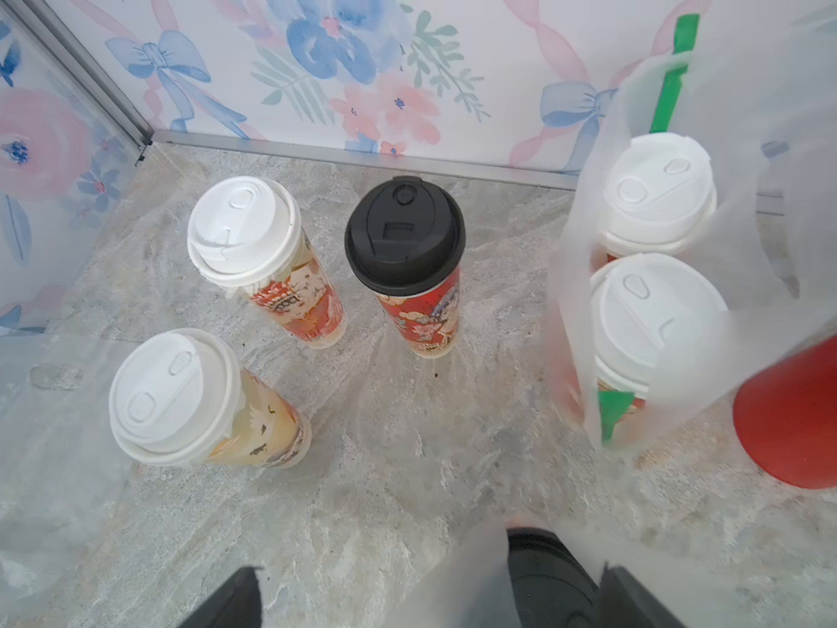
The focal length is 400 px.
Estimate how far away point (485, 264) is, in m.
0.476
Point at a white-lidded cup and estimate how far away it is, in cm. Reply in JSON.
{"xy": [661, 183], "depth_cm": 26.7}
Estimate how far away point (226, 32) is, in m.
0.470
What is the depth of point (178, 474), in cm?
43.3
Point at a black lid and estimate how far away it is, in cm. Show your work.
Location: (405, 223)
Opposite edges: (381, 184), (427, 289)
Size in the image = sqrt((427 - 381)^2 + (289 - 184)^2) = 115 px
True size ≈ 8.2 cm
Depth = focal length * true size / size in the image = 400 * 8.2 / 115 = 28.5 cm
